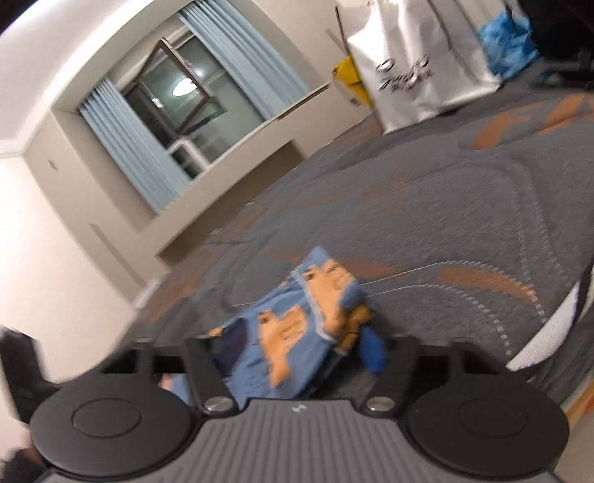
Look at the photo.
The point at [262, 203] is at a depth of 100.9 centimeters.
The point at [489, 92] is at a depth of 35.6 centimeters.
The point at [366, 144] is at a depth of 65.3 centimeters.
